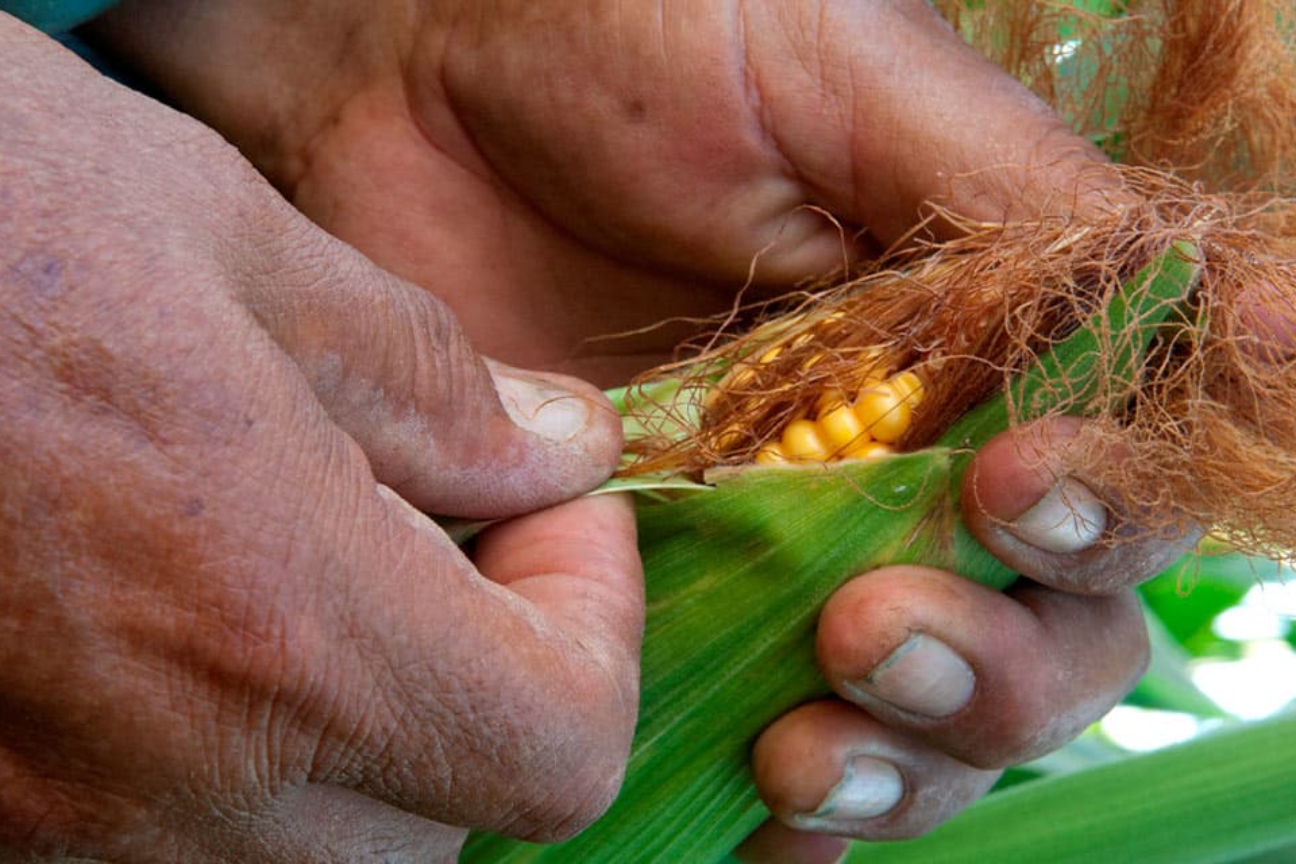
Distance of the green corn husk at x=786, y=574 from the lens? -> About 300 millimeters
